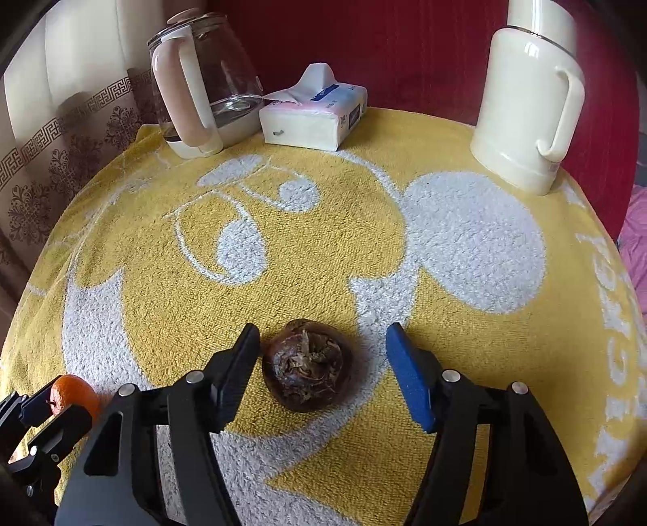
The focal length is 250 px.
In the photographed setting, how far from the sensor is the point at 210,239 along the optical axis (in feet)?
0.57

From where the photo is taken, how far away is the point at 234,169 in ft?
0.76

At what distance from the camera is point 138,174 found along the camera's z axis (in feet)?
0.85

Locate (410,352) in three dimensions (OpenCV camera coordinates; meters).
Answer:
(0.035, 0.034, 0.089)

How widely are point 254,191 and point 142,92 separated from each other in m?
0.69

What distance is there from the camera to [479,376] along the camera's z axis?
0.336ft

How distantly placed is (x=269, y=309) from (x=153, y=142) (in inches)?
14.55

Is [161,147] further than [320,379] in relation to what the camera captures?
Yes

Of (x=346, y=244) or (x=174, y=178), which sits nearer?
(x=346, y=244)

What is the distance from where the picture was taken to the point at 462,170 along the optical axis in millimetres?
213

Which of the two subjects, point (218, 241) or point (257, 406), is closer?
point (257, 406)

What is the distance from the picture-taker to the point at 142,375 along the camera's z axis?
11.2cm

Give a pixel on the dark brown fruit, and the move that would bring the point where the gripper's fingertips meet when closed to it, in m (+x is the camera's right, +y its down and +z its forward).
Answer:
(306, 365), offset (-0.007, 0.004, -0.034)

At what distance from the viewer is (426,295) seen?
135mm

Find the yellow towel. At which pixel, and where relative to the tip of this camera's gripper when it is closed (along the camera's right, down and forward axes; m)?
[465, 324], offset (0.081, -0.003, -0.008)

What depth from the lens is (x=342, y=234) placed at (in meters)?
0.17

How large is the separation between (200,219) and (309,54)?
725mm

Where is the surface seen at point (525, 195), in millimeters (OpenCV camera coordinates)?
(219, -75, 190)

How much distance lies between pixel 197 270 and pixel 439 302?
0.16 metres
